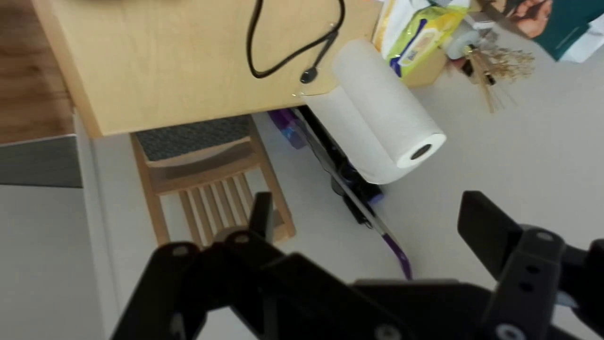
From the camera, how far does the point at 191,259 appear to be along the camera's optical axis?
0.340 feet

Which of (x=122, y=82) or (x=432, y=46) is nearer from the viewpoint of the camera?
(x=122, y=82)

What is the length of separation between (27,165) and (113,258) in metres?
0.907

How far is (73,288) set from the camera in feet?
4.916

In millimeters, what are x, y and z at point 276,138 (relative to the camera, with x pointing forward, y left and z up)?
(1640, 130, 156)

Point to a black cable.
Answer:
[249,45]

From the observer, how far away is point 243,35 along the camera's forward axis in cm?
61.9

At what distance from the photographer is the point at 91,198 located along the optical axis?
4.215ft

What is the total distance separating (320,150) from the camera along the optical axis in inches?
61.05

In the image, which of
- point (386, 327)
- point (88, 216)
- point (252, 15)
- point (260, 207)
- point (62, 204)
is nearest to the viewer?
point (386, 327)

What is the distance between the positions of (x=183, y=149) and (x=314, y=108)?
0.655 meters

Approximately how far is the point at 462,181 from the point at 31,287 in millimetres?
1714

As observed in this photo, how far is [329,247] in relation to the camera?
136.9 cm

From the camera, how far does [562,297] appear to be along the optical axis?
114mm

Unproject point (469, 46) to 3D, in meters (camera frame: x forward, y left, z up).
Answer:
(0.794, -0.380, 0.286)

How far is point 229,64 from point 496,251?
613mm

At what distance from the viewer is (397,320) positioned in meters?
0.072

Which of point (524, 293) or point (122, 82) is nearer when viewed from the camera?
point (524, 293)
